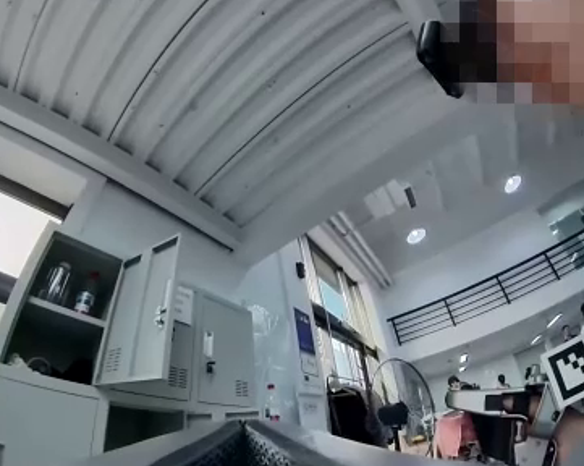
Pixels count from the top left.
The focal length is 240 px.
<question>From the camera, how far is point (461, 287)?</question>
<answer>18.8 feet</answer>
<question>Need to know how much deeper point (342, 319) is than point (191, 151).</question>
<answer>9.0 feet</answer>
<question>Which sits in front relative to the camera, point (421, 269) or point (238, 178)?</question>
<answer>point (238, 178)</answer>
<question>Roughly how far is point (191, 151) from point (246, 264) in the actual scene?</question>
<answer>3.4 feet</answer>
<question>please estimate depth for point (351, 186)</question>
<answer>5.7 feet</answer>
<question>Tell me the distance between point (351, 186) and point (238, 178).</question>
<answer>2.7 feet</answer>
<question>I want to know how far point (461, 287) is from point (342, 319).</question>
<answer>12.0 feet</answer>
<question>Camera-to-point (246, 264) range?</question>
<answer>7.0 feet</answer>
